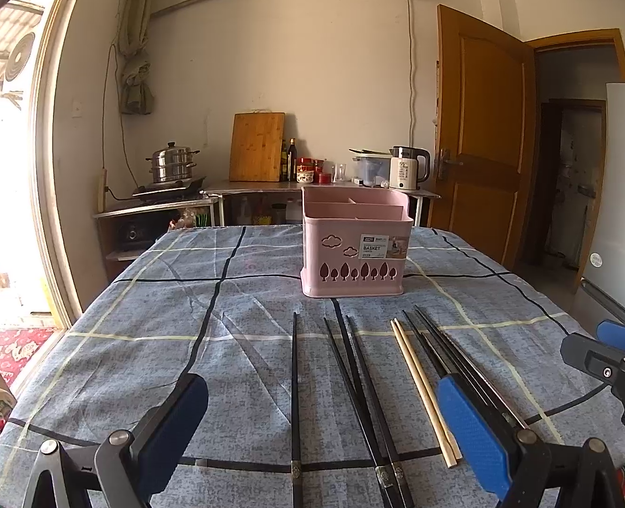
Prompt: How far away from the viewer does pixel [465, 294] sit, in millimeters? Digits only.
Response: 394

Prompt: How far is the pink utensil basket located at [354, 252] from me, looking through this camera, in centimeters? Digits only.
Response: 38.3

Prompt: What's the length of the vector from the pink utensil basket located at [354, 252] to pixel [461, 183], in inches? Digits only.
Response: 57.0

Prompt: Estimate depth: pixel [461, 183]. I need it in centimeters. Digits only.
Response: 150.3

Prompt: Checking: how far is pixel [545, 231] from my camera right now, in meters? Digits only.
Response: 2.565

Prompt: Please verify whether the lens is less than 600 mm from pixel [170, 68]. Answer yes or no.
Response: No.

